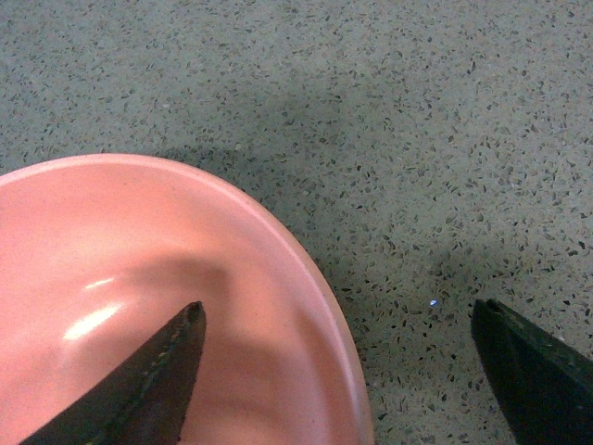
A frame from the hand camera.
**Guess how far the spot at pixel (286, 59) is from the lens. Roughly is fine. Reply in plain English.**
The distance from the camera to the spot at pixel (286, 59) is 0.16 m.

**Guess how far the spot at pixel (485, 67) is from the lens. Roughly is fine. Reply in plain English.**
The distance from the camera to the spot at pixel (485, 67) is 0.15 m.

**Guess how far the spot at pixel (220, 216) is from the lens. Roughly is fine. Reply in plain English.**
The distance from the camera to the spot at pixel (220, 216) is 0.10 m.

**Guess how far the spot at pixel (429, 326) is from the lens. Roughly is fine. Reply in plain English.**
The distance from the camera to the spot at pixel (429, 326) is 0.12 m.

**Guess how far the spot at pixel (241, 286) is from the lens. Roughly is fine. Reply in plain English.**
The distance from the camera to the spot at pixel (241, 286) is 0.12 m.

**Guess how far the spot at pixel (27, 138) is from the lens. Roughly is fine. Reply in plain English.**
The distance from the camera to the spot at pixel (27, 138) is 0.17 m.

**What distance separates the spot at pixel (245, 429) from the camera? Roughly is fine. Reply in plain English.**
Measured from the camera, the spot at pixel (245, 429) is 0.12 m away.

